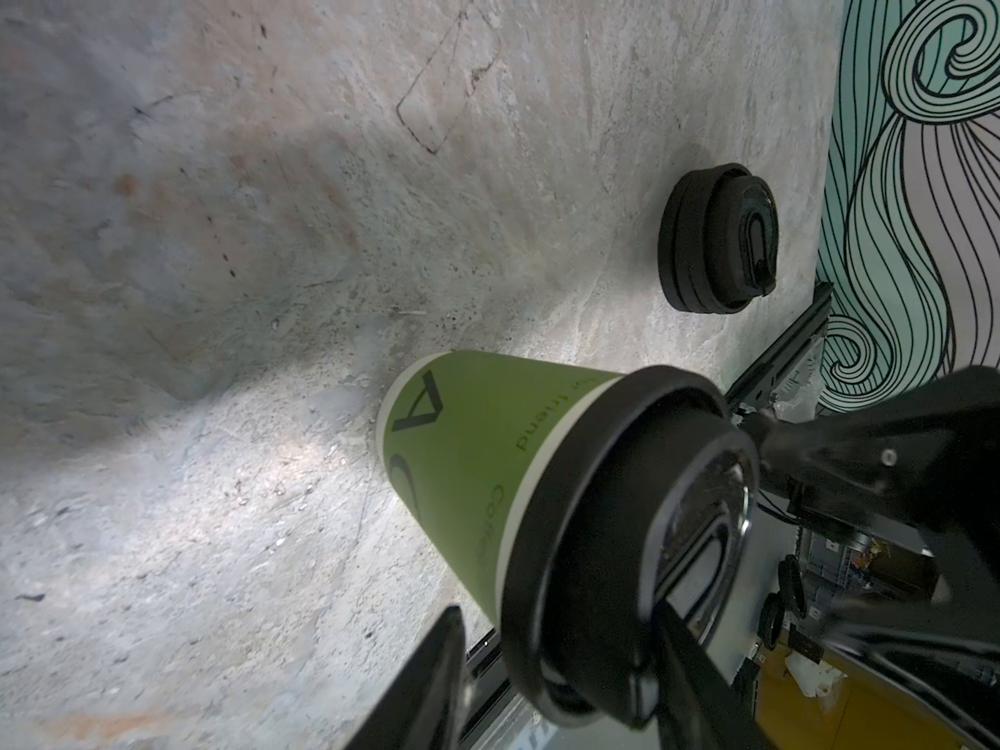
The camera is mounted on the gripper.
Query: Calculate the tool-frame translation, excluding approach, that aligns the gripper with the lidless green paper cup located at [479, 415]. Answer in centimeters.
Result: left by 2.0 cm, up by 2.9 cm
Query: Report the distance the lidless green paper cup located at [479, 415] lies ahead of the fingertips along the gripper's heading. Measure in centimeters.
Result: 3.9 cm
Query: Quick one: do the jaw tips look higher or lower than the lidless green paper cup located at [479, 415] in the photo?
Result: lower
